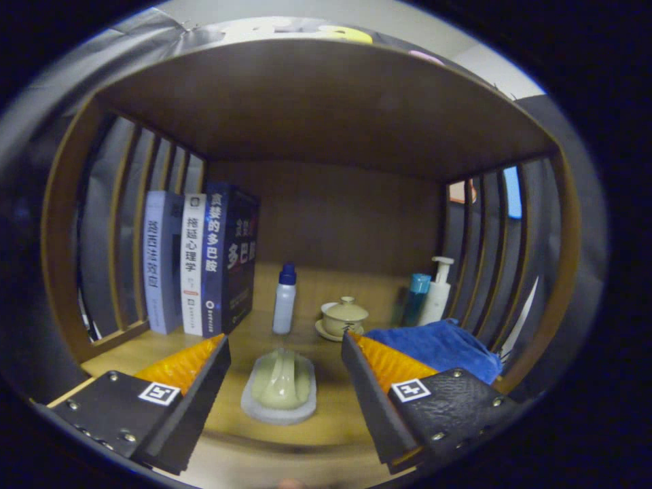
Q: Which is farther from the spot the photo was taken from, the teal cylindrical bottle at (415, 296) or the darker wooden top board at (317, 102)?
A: the teal cylindrical bottle
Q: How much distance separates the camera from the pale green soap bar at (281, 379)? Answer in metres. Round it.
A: about 0.16 m
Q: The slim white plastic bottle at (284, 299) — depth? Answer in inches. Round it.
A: about 13 in
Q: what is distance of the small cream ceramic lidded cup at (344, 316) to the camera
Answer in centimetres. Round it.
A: about 33 cm
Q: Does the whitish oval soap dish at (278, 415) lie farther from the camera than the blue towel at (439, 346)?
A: no
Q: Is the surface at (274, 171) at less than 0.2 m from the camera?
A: no
